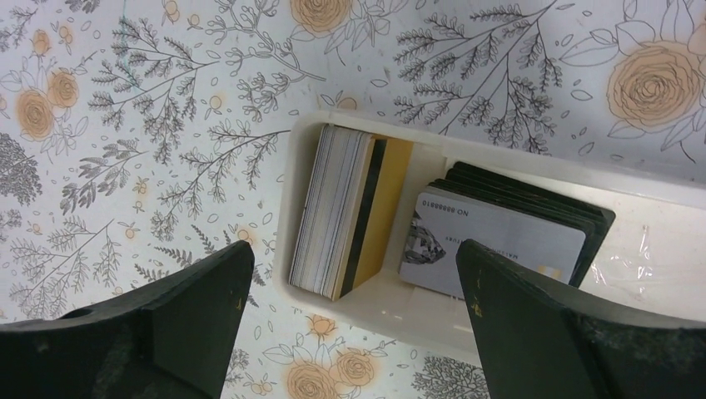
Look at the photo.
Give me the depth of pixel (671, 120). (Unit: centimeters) 17.4 centimeters
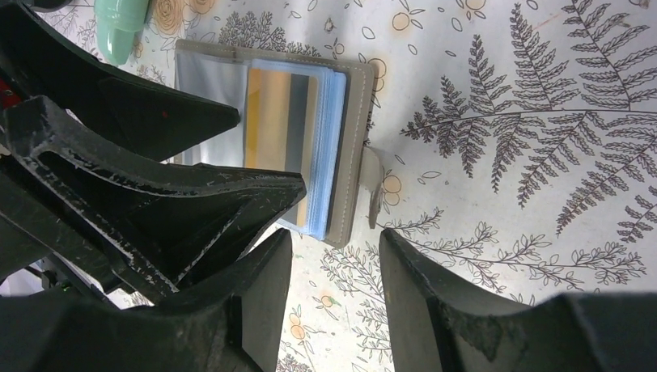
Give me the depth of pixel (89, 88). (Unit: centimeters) 17.2 centimeters
